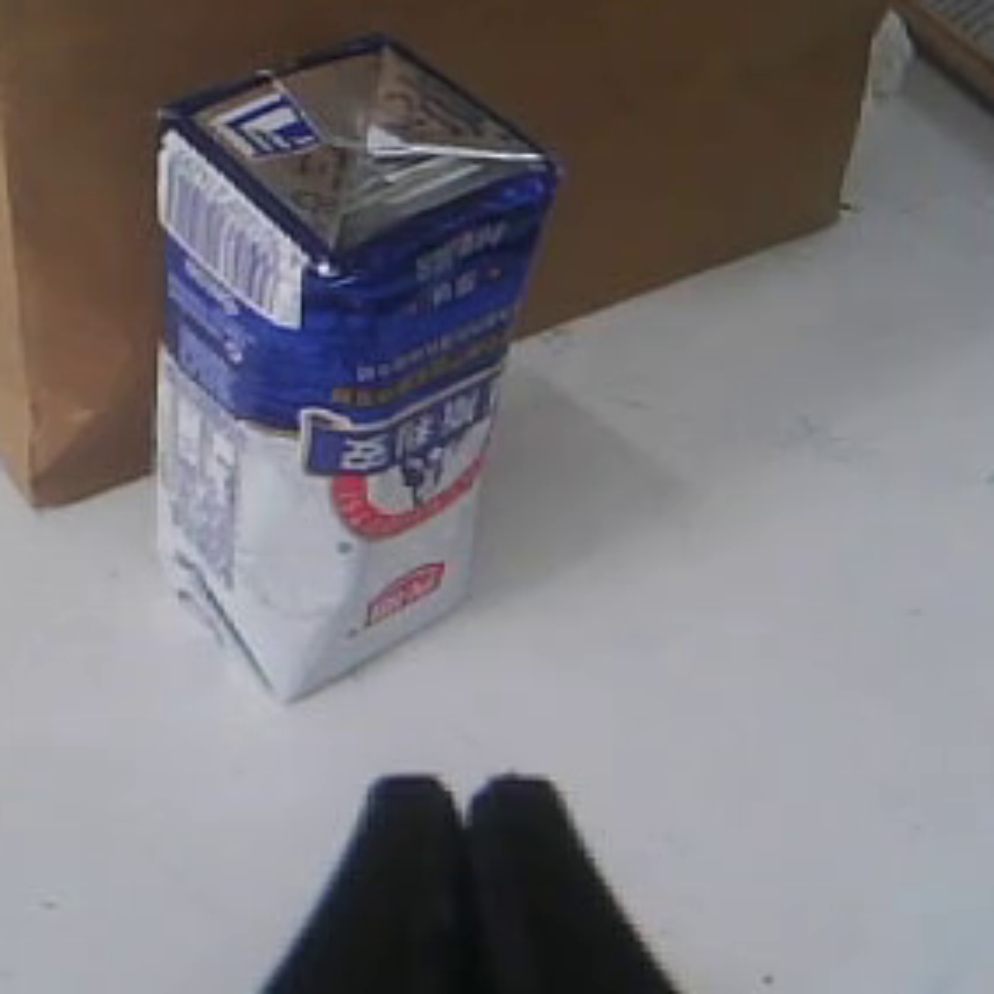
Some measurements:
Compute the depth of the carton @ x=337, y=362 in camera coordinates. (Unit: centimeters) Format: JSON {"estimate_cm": 24.5}
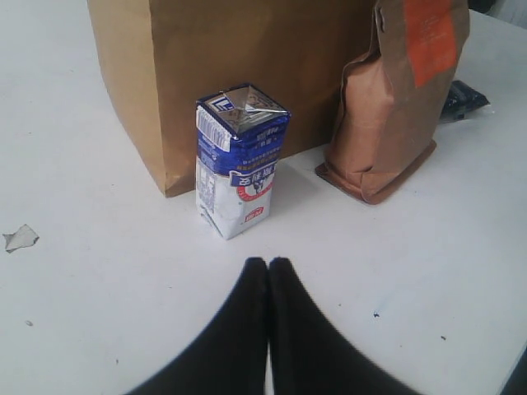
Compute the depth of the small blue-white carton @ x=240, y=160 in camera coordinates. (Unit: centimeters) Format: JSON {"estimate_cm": 24.6}
